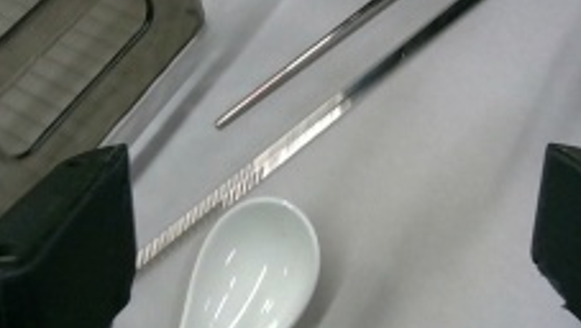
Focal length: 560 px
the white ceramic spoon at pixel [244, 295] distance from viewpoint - 202 millimeters
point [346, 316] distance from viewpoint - 197 millimeters
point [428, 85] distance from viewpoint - 244 millimeters
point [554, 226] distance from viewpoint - 93 millimeters
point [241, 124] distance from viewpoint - 242 millimeters
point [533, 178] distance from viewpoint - 218 millimeters
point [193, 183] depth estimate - 229 millimeters
